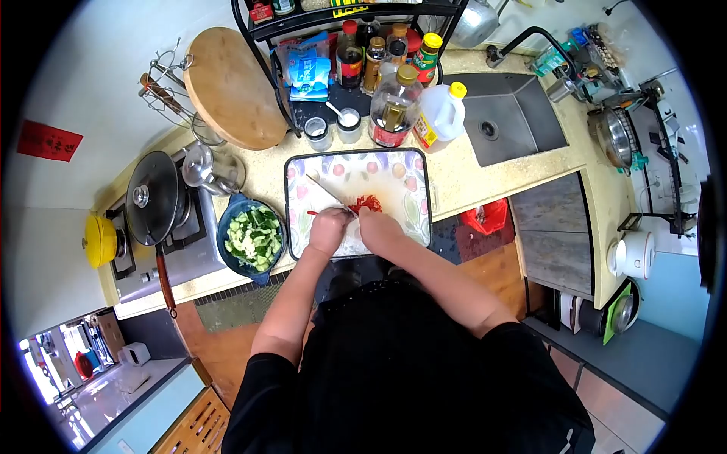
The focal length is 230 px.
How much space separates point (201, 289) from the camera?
2.090 feet

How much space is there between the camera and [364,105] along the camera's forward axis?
0.586m

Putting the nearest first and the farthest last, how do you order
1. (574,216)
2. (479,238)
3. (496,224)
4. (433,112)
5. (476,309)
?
(476,309)
(433,112)
(574,216)
(496,224)
(479,238)

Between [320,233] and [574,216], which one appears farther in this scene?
[574,216]

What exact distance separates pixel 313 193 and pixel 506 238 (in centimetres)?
157.5

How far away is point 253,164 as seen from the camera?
2.038 ft

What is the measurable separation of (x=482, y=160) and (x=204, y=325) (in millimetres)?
2071

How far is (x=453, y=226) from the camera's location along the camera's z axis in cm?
146.7

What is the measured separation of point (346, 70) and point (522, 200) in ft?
4.735

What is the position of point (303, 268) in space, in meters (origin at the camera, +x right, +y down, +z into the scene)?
(-0.123, 0.072, 0.484)

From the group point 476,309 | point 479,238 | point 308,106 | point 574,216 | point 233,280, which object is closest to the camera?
point 476,309

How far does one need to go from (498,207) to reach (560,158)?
0.628 m

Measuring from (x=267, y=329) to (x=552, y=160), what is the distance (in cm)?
107.0

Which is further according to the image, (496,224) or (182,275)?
(496,224)

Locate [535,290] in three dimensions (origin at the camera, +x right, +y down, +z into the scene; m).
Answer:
(1.349, 0.434, 1.396)

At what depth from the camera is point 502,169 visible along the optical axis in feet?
2.103

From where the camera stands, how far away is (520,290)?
5.161ft

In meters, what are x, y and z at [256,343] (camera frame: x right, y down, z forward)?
(-0.182, 0.190, 0.345)

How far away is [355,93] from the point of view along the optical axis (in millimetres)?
584

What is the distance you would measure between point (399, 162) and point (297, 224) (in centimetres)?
32.5

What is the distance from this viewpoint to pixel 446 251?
1.507 metres

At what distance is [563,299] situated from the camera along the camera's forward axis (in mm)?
1117
